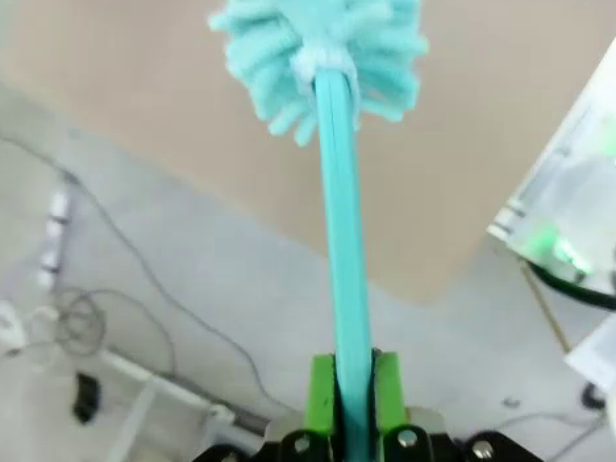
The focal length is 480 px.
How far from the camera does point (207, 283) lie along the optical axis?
5.259ft

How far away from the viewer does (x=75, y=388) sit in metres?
1.93

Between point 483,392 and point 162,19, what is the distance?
164.8cm

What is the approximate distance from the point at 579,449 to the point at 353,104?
7.394 ft

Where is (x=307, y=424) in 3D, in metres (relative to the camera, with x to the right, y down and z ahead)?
(0.000, 0.047, 0.111)

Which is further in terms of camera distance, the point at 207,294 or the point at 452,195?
the point at 207,294

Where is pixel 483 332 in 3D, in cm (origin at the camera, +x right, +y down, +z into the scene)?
(59.4, 34.2, 152.0)

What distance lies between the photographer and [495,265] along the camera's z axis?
4.693ft

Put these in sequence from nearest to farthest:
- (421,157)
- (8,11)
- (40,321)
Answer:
(421,157)
(8,11)
(40,321)

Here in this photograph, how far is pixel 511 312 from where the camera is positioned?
148.9 centimetres

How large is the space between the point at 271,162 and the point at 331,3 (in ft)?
1.14

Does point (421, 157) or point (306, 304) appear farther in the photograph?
point (306, 304)

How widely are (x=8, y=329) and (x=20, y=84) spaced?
1.83m

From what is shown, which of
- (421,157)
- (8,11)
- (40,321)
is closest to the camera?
(421,157)

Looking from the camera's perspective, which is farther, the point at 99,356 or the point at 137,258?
the point at 99,356

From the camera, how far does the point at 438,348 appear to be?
1.56 meters

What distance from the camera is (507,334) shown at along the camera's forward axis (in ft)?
4.99

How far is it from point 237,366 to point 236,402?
0.607 feet

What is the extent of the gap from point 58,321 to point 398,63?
2000mm

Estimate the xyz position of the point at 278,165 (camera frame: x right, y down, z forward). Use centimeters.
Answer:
(-3.0, -6.7, 48.4)

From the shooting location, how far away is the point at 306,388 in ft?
5.64

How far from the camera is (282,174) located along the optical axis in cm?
48.7

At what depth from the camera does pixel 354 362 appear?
0.13 meters
